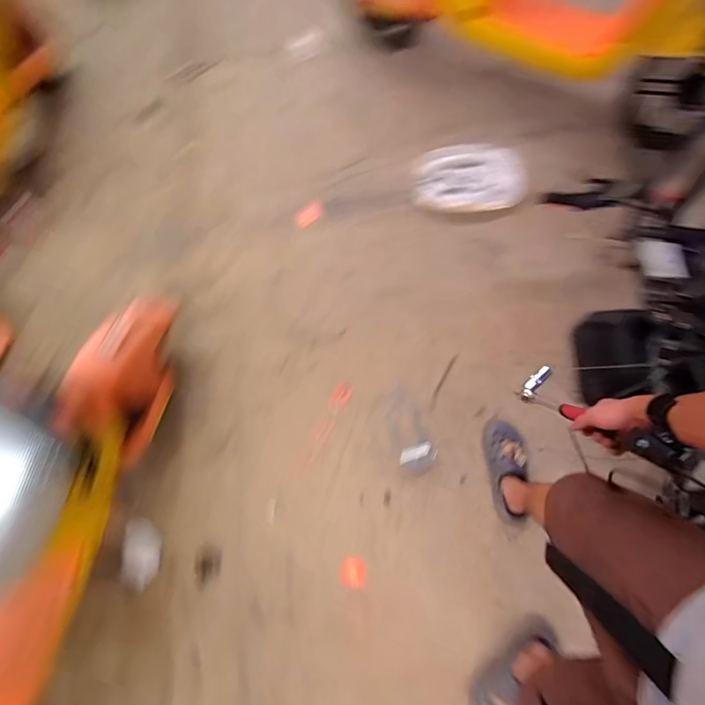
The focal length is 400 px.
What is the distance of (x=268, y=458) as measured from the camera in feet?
4.025

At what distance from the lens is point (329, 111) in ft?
5.687

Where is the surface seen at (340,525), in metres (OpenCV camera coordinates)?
(-0.037, 0.503, 1.207)

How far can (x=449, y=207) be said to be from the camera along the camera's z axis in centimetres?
142.1

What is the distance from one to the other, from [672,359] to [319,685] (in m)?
1.208

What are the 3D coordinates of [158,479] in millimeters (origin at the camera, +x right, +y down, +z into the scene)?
(-564, 363, 1175)

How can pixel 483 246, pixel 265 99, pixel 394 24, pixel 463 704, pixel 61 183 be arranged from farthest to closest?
pixel 61 183
pixel 265 99
pixel 394 24
pixel 483 246
pixel 463 704

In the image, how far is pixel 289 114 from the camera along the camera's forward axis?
69.47 inches

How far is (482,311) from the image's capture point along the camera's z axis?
1382mm

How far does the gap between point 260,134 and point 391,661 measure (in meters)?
2.026

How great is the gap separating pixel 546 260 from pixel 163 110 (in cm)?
180.8

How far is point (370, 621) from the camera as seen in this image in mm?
1147

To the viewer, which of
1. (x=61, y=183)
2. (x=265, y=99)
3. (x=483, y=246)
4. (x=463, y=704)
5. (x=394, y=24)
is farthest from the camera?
(x=61, y=183)

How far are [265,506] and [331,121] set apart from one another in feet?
5.260

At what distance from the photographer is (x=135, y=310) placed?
3.672 ft

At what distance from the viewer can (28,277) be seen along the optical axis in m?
1.675

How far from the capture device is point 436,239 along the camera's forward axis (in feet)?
4.703

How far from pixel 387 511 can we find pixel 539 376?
59.8 cm

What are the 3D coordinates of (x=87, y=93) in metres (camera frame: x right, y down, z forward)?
(-1.292, -1.267, 1.837)

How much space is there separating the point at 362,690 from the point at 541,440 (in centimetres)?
81.2

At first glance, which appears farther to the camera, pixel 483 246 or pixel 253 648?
pixel 483 246

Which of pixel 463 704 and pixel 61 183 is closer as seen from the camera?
pixel 463 704

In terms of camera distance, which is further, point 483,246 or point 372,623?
point 483,246
